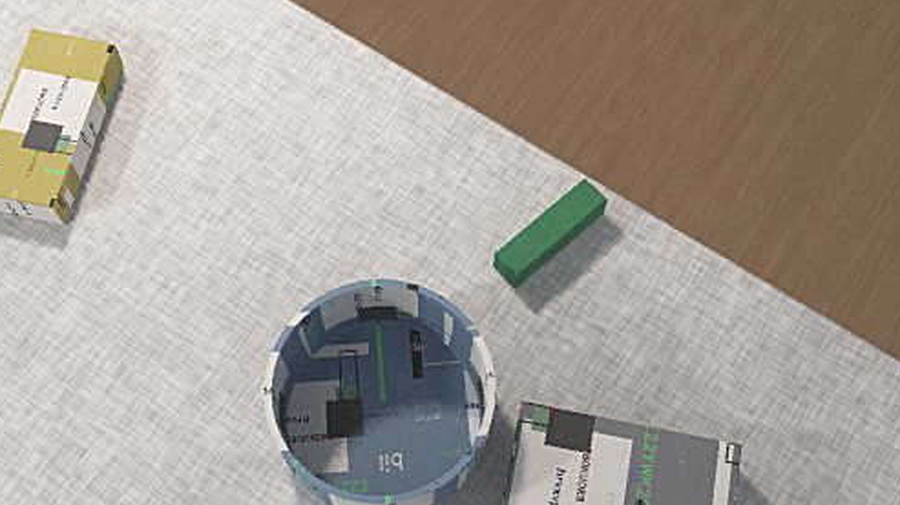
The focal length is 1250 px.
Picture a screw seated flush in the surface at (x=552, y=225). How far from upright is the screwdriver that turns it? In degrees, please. 0°
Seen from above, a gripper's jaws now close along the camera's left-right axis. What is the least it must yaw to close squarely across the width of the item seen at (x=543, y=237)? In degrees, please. 46°
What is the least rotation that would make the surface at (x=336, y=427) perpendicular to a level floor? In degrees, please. 90°
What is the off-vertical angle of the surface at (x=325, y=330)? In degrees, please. 3°
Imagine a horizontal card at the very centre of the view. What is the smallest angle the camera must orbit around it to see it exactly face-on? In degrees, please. 22°
